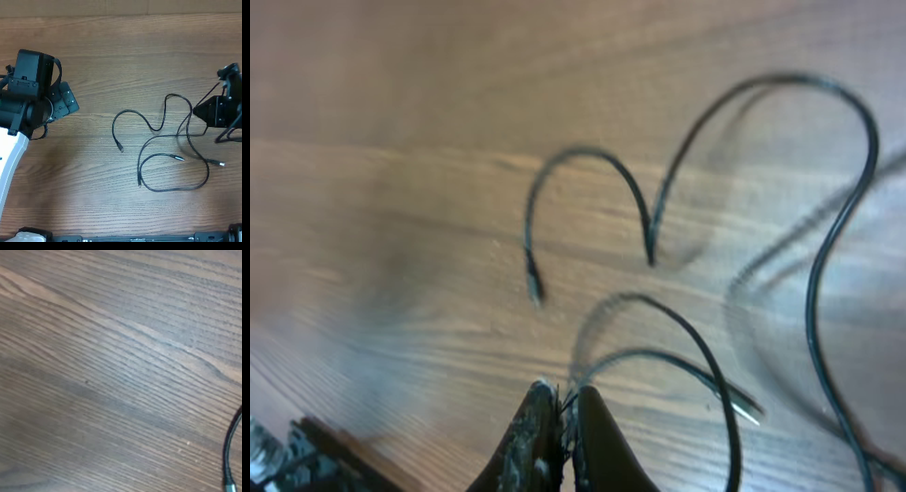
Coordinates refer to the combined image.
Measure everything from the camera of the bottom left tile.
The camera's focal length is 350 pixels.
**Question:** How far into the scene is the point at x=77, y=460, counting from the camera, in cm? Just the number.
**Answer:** 32.5

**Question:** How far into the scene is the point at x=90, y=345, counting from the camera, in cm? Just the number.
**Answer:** 32.2

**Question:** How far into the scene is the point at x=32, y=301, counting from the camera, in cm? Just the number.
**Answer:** 31.5

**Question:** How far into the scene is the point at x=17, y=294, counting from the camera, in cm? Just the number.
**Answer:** 31.3

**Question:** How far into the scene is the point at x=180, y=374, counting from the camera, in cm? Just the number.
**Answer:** 33.4

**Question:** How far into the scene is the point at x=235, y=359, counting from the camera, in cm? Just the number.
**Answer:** 34.1

